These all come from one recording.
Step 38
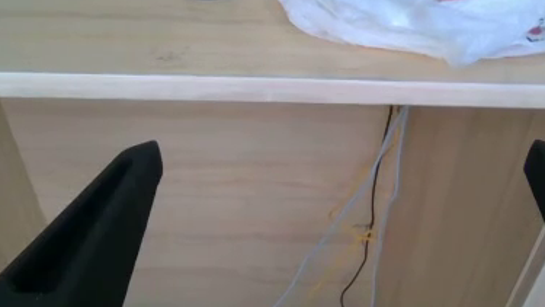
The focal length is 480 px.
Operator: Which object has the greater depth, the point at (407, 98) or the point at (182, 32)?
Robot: the point at (182, 32)
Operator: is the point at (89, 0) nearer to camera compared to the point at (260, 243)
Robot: yes
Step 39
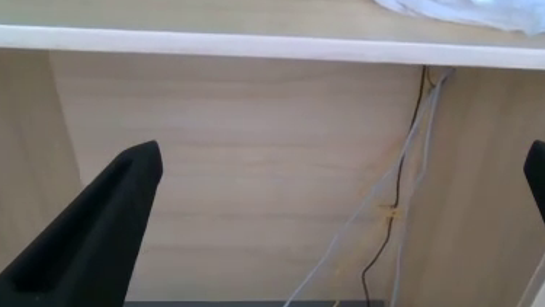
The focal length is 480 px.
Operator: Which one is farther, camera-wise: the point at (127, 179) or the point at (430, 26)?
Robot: the point at (430, 26)
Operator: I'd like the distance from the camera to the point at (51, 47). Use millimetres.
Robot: 378 mm
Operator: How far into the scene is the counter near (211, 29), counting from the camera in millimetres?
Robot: 385 mm
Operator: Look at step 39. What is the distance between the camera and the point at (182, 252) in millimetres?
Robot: 1154 mm
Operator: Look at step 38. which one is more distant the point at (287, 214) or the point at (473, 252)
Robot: the point at (287, 214)
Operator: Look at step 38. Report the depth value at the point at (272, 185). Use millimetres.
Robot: 931 mm
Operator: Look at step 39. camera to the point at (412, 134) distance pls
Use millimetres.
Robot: 901 mm
